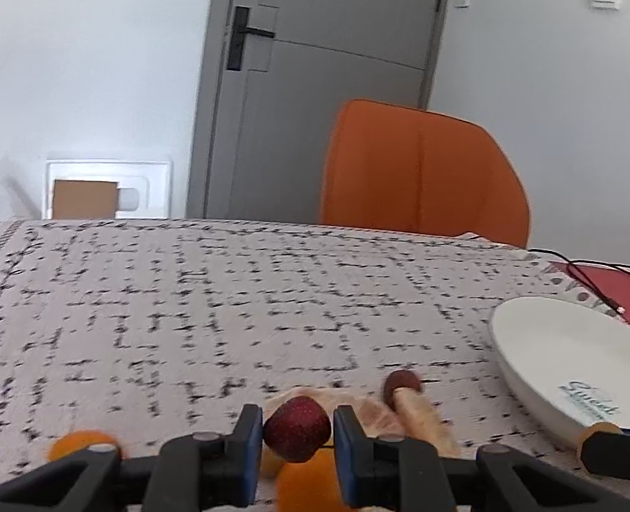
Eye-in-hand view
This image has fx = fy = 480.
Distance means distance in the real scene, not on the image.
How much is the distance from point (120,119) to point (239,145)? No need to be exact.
I'd say 0.4 metres.
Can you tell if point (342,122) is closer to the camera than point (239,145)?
Yes.
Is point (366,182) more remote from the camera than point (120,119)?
No.
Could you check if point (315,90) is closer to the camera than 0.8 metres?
No.
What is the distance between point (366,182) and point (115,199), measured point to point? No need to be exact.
About 1.1 metres apart.
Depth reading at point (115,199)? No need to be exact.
1.6 metres.
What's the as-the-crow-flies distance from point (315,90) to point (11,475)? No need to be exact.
About 1.7 metres, straight-line.
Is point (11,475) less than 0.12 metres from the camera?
No.
